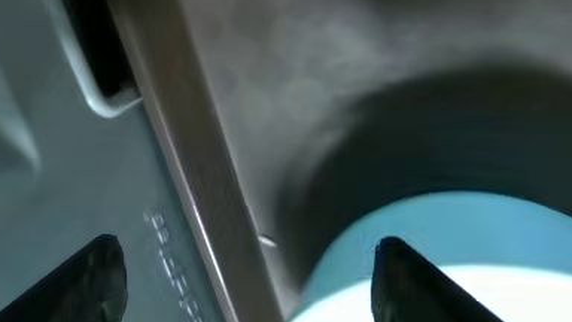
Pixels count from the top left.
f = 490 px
1. What's the lateral misalignment of the bowl at pixel (507, 257) relative to the jaws?
A) 2.3 inches to the right
B) 2.3 inches to the left
A
2. In gripper-forward terms, how far away is the bowl at pixel (507, 257) from the tips? Use inches.
0.2 inches.
